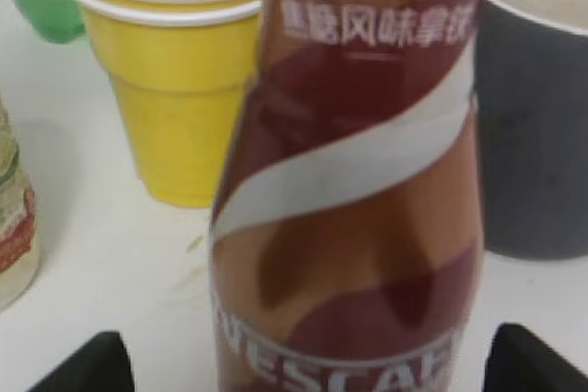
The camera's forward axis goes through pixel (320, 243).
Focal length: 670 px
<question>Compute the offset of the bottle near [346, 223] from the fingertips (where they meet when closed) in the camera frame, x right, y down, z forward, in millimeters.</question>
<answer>(5, -29, -16)</answer>
